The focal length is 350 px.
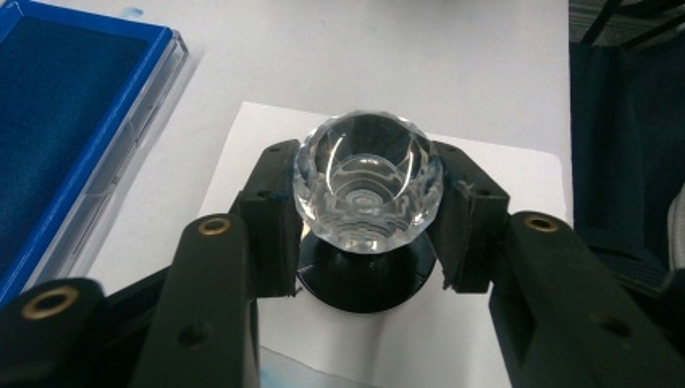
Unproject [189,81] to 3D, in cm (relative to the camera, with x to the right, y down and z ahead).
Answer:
(-7.4, -5.5, 16.9)

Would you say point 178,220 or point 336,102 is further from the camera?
point 336,102

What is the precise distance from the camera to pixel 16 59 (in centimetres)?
15.5

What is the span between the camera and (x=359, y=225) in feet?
0.298

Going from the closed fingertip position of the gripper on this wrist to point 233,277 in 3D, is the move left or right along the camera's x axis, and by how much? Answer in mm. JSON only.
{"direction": "left", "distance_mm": 24}

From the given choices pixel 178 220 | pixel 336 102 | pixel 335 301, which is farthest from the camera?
pixel 336 102

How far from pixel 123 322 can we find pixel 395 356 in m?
0.087

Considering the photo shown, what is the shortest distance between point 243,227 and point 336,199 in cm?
2.5

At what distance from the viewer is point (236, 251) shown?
69mm

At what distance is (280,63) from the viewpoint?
17.2 cm

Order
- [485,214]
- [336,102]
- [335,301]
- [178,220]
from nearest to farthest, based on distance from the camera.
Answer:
[485,214]
[335,301]
[178,220]
[336,102]

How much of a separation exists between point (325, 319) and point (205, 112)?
107 mm

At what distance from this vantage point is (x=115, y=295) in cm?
6.8

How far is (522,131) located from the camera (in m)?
0.156

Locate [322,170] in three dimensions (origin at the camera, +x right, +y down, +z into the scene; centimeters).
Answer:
(-0.6, -0.7, 9.5)

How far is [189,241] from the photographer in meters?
0.072

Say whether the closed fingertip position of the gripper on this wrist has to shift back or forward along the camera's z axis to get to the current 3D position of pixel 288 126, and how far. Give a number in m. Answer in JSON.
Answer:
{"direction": "forward", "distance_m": 0.050}

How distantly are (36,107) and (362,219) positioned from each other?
0.494 feet

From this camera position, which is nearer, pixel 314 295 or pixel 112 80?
pixel 314 295

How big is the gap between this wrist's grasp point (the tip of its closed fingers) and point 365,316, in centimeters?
5.1

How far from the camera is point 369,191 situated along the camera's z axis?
95 millimetres

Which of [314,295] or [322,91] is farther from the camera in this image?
[322,91]

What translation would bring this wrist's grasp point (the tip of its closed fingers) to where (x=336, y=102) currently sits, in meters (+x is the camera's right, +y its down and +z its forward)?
(-0.008, -0.038, 0.055)

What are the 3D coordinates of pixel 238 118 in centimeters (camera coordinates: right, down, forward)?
(-4.8, -3.5, 16.0)

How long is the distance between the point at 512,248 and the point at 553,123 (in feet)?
0.365

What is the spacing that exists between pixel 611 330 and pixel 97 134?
169 millimetres

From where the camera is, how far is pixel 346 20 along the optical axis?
7.21 inches
